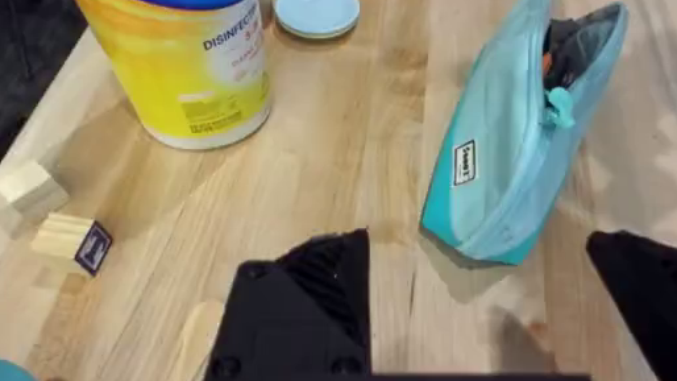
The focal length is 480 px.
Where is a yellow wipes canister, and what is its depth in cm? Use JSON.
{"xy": [186, 54], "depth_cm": 29.5}
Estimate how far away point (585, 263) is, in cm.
34.2
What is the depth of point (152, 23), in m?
0.27
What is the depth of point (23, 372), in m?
0.23
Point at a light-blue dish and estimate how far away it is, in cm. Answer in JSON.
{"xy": [318, 5], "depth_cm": 45.7}
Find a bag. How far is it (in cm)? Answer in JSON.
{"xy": [523, 115], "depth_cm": 28.9}
